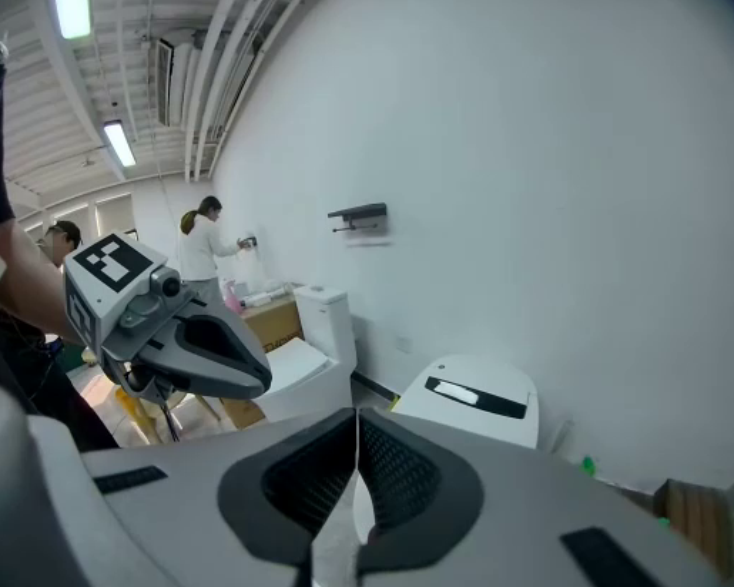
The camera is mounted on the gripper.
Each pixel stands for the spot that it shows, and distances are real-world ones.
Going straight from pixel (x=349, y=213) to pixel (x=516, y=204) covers 0.67 meters.
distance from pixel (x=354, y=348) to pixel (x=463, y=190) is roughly 0.90 meters
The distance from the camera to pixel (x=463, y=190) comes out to 0.67 meters.
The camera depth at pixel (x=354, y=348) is 1.14 meters.
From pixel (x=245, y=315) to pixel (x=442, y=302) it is 1.06 meters.
